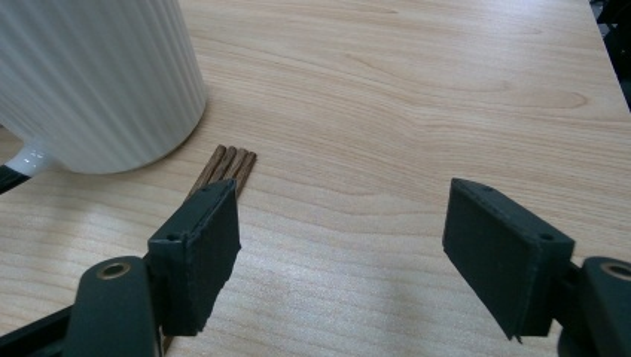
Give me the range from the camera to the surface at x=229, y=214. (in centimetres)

~8.8 cm

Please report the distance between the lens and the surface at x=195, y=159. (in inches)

~6.3 in

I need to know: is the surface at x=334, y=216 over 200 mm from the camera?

no

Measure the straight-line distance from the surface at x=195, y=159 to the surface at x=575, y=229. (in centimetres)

~17.7 cm

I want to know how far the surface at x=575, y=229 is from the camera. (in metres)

~0.140 m

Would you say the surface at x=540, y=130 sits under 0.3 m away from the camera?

yes

